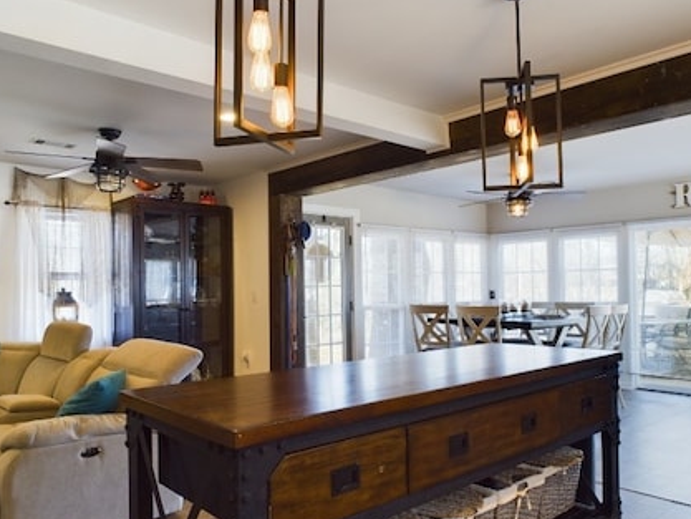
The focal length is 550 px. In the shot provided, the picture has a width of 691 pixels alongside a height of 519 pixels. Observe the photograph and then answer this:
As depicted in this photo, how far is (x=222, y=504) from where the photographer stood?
4.01 ft

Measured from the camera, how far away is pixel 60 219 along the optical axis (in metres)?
5.22

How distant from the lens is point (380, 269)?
6655 mm

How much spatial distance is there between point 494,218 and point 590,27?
545cm

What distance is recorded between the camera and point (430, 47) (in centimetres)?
285

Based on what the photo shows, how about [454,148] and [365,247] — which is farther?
[365,247]

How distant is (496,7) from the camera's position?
247 cm

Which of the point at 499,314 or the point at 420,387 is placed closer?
the point at 420,387

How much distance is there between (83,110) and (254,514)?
10.5 feet

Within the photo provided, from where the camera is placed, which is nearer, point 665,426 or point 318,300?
point 665,426

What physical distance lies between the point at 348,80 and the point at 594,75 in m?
1.38

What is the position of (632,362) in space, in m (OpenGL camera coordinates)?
(3.38, -1.22, -6.61)

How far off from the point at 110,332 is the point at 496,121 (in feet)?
13.6

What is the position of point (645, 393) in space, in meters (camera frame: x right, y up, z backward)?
(3.36, -1.51, -6.27)

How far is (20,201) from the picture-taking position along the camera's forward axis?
501cm

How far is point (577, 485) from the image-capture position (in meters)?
2.37

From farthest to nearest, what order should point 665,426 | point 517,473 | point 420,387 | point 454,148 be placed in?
point 665,426 > point 454,148 > point 517,473 > point 420,387

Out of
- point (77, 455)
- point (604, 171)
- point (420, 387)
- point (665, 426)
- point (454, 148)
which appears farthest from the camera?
point (604, 171)

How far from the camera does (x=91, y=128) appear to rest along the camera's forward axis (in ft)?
13.0

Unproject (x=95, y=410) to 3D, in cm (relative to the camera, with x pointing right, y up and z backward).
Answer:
(-132, -80, -285)

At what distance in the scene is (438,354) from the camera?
2.50m

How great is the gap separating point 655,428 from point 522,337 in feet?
4.87

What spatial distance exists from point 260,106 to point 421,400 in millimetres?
1920
